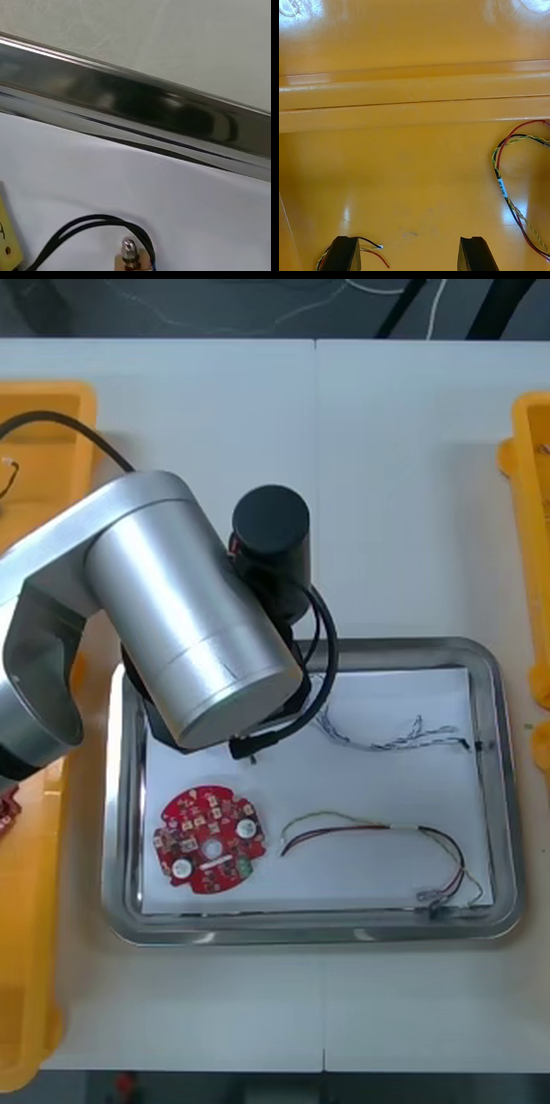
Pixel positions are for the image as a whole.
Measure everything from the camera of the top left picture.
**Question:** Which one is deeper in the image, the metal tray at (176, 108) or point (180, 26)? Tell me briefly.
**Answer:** Point (180, 26) is further.

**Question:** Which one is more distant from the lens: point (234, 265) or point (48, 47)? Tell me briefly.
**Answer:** Point (234, 265) is more distant.

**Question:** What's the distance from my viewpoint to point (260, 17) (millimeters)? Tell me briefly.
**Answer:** 126 mm.

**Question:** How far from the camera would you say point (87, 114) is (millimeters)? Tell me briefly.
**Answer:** I'd say 101 mm.

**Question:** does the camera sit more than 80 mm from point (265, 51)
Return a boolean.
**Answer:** True

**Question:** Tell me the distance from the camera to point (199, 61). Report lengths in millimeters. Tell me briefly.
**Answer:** It's about 128 mm away.

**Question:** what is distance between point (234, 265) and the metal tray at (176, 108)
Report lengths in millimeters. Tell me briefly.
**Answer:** Approximately 75 mm.

